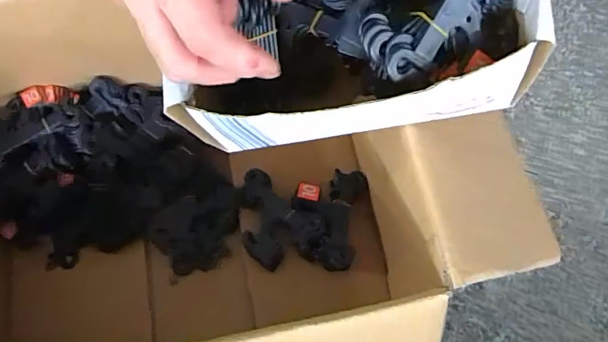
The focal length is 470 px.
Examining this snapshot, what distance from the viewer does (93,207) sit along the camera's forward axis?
0.537 metres

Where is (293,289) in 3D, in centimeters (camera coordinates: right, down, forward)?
(-1.1, 12.7, 51.8)

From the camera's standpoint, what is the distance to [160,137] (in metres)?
0.526

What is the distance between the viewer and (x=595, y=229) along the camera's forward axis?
75.8 cm

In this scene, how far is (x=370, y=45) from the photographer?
285mm

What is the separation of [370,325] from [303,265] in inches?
5.86

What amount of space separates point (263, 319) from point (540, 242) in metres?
0.282

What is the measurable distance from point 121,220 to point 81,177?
2.52 inches

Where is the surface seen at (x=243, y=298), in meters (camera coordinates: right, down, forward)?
(-0.067, 0.139, 0.530)

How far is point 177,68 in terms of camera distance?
0.704 ft

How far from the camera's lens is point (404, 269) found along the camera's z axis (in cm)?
52.3

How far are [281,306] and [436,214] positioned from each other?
239 millimetres

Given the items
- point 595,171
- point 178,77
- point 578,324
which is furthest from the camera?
point 595,171

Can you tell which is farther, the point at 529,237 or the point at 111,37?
the point at 111,37

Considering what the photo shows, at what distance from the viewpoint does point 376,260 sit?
53.8 centimetres

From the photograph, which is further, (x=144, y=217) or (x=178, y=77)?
(x=144, y=217)

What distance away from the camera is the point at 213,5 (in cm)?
19.6

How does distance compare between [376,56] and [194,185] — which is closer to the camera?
[376,56]

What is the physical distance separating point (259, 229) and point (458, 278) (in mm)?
250

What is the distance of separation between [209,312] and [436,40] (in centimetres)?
38.5

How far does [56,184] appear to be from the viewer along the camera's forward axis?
1.685 feet

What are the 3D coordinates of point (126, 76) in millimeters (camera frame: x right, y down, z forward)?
(-214, -115, 572)

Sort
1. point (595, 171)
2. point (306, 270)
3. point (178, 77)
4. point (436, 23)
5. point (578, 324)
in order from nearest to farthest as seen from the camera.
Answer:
point (178, 77) < point (436, 23) < point (306, 270) < point (578, 324) < point (595, 171)
